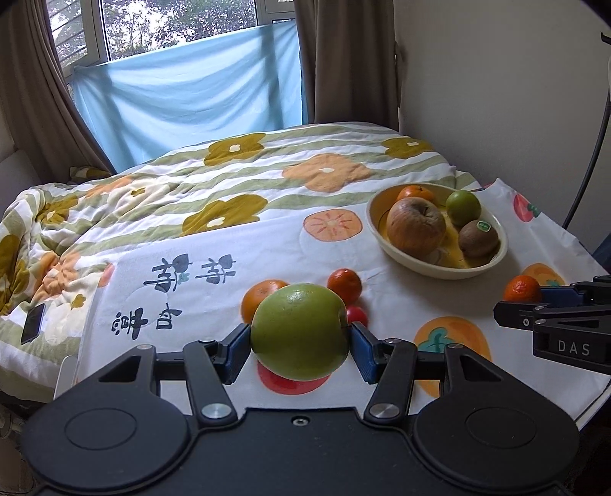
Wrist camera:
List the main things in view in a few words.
Grippers, fruit, bowl, printed tablecloth, bed, curtains, window
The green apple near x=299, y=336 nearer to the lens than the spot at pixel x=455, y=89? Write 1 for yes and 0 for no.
1
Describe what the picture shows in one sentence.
A black two-fingered gripper holds a round green fruit over a white printed cloth, with a bowl of fruit, another robot gripper and a flower-patterned bed beyond it.
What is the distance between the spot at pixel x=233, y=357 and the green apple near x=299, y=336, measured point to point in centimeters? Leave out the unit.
3.2
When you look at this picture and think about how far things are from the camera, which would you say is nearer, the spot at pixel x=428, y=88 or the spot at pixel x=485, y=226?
spot at pixel x=485, y=226
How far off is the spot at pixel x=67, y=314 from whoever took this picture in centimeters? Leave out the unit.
54.7
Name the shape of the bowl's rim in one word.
Round
